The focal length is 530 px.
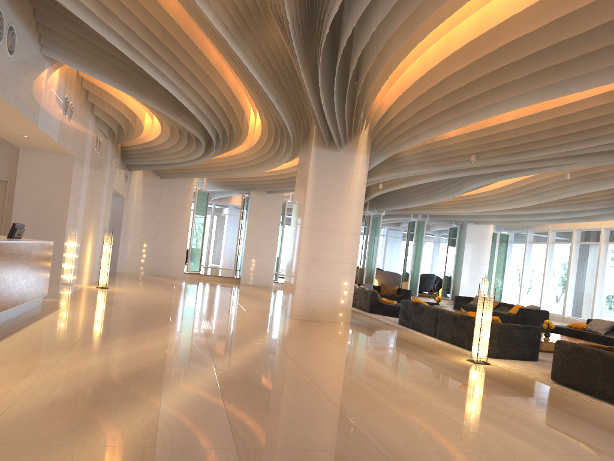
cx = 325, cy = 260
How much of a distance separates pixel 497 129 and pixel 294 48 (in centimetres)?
468

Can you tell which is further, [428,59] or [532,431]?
[428,59]

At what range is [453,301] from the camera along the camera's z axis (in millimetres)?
22776

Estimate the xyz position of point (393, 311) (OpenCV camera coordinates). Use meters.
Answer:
(1.75, 1.29, 13.60)

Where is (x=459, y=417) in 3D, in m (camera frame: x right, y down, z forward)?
(1.22, 1.41, 4.82)

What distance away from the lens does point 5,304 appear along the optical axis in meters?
6.67

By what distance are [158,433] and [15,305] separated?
4696 mm

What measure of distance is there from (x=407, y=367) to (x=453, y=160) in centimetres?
553

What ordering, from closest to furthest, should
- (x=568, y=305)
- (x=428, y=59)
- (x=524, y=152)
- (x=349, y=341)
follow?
1. (x=428, y=59)
2. (x=349, y=341)
3. (x=524, y=152)
4. (x=568, y=305)

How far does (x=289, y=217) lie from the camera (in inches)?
1113

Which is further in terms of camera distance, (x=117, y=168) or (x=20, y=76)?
(x=117, y=168)

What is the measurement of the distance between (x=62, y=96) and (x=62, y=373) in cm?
530

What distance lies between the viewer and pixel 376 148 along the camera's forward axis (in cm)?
1126

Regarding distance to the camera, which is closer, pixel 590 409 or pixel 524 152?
pixel 590 409

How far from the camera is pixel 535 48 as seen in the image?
18.7ft

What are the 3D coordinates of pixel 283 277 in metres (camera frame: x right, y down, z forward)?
(-1.97, 0.75, 25.26)

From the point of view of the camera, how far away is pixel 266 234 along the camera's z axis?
2026 centimetres

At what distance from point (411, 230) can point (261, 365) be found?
57.0 feet

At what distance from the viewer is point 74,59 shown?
7264 mm

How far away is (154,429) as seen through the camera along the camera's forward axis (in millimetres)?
3597

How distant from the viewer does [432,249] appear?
30.5 metres

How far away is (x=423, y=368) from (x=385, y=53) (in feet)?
13.6

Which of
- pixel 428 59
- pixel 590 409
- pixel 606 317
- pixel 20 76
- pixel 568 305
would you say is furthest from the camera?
pixel 568 305
